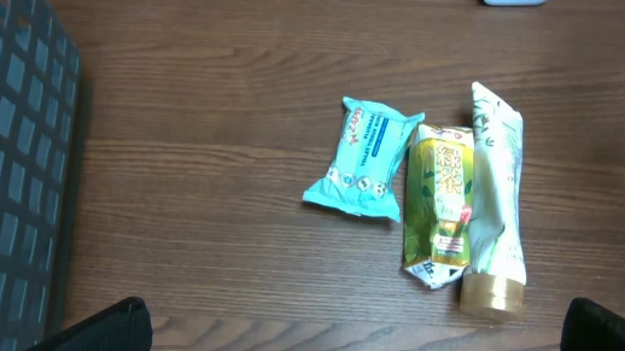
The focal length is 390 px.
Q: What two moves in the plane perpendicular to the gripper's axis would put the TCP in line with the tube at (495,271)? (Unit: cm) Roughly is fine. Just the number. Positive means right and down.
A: 11, 12
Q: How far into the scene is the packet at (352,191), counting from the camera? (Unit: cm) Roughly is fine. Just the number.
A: 34
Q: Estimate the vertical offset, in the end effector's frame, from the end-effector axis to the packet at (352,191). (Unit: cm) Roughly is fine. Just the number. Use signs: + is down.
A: 9
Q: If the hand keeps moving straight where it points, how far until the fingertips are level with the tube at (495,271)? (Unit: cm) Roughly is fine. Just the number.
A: 17
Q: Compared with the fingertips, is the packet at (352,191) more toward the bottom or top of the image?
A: top
